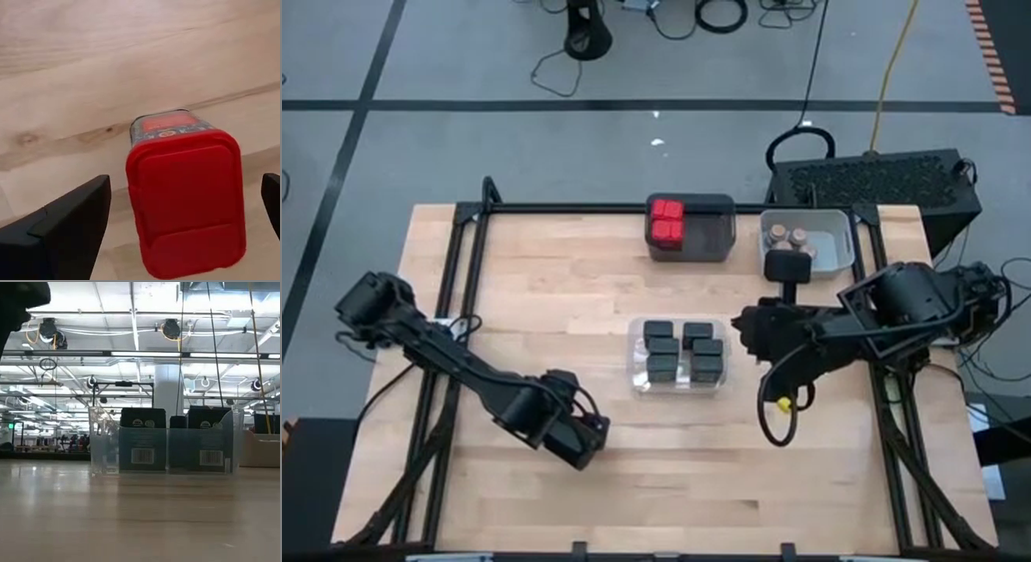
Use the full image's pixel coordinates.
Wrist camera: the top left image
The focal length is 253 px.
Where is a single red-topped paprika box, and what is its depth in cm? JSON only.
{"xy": [183, 198], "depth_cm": 10.4}
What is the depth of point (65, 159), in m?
0.178
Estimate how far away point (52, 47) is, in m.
0.159
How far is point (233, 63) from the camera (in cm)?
17.5
